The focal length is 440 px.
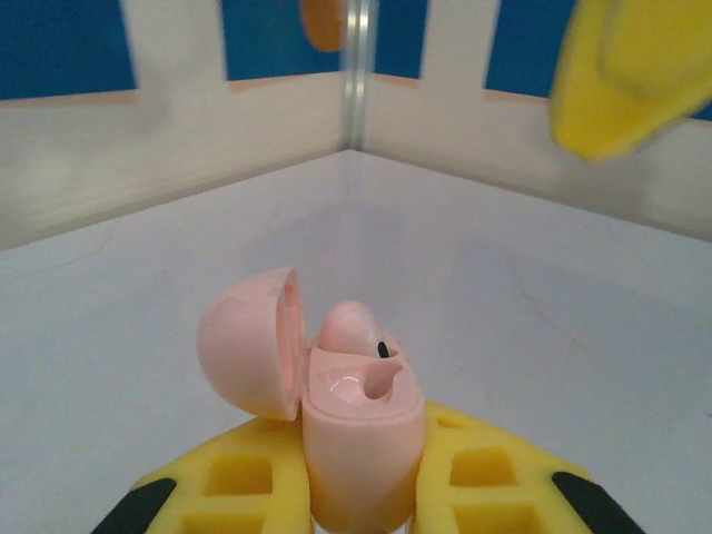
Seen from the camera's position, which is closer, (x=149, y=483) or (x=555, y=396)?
(x=149, y=483)

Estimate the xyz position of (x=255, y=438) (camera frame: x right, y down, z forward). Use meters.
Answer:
(-0.017, 0.029, 0.073)

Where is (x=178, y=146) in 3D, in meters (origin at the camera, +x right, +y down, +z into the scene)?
(-0.230, -0.155, 0.562)

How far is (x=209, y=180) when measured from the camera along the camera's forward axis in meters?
0.62

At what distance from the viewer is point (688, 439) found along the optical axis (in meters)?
0.26

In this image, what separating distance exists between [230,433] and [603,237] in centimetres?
54.2

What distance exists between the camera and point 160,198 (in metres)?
0.56

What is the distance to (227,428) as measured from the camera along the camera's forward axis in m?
0.25

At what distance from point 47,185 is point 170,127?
0.516ft

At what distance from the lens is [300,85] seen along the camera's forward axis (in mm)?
700

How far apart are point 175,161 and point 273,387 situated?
56.7cm

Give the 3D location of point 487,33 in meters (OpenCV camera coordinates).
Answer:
(0.194, -0.344, 0.641)

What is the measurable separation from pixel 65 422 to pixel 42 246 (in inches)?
9.83

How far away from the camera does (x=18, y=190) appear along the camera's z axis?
0.43m

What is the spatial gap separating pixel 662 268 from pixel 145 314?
49.9 cm

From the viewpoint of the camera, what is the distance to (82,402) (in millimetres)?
262

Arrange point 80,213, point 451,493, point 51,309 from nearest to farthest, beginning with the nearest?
1. point 451,493
2. point 51,309
3. point 80,213

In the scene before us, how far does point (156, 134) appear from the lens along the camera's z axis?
534 mm

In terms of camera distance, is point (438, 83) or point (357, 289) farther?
point (438, 83)

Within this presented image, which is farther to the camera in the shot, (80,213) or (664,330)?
(80,213)

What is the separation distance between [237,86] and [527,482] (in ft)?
2.11

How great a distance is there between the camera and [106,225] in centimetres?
47.3

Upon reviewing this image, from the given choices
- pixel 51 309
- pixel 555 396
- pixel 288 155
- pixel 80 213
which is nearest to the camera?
pixel 555 396
